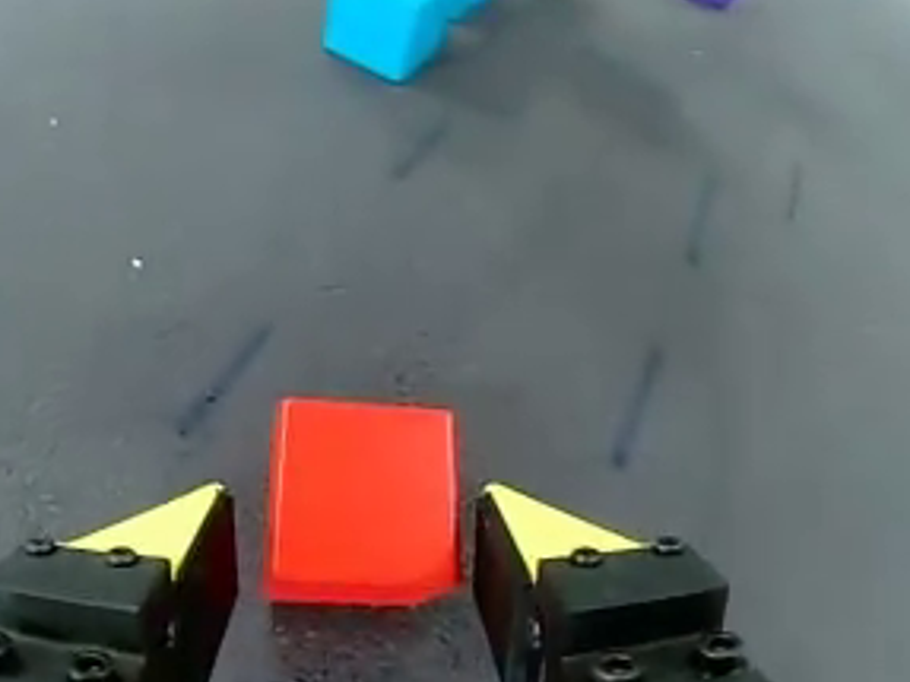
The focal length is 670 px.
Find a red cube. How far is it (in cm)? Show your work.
Position in the image: (363, 496)
Opposite edges: (271, 502), (455, 502)
Apparent span = 455 - 271 = 184 px
Real span ≈ 2.8 cm
Depth = focal length · real span / apparent span = 670 · 2.8 / 184 = 10.2 cm
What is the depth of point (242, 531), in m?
0.12
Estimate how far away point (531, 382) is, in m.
0.15
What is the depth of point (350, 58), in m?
0.20
